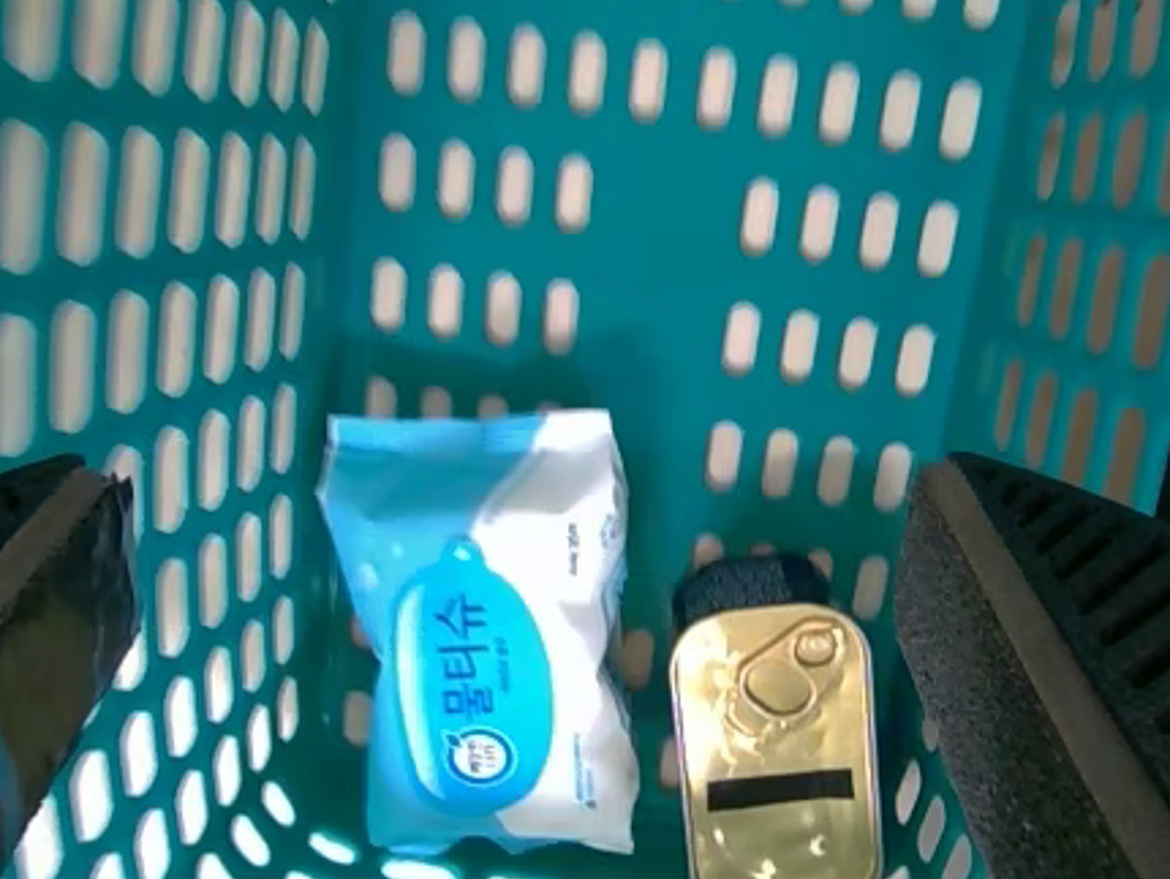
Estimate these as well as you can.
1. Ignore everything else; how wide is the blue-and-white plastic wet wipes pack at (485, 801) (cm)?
about 6.9 cm
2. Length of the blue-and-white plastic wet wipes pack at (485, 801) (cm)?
about 12.2 cm
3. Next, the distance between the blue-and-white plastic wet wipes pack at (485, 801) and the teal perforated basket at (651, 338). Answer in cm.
about 14.4 cm
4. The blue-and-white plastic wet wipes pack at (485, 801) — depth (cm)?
about 30.4 cm
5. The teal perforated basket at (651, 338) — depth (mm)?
about 328 mm
